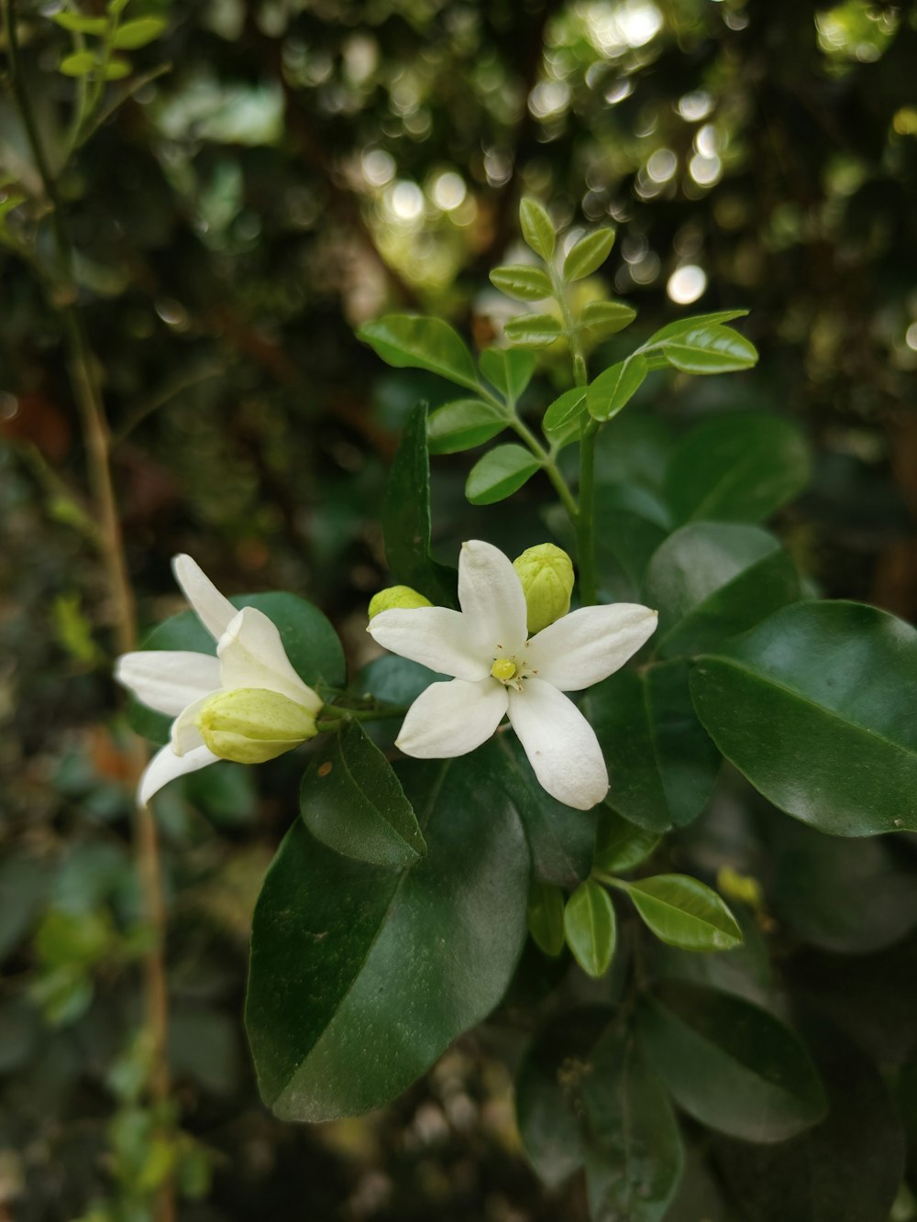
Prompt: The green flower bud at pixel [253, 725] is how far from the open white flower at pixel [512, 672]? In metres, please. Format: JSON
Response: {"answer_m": 0.03}

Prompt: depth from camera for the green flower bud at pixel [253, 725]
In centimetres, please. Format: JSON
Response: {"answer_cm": 12}

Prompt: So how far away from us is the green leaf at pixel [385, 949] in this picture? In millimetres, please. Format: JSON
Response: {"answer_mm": 124}

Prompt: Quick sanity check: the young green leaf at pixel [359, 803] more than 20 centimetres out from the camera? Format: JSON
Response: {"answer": false}

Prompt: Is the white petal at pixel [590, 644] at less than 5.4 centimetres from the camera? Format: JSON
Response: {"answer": false}

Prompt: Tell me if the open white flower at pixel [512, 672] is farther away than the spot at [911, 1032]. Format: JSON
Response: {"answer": false}

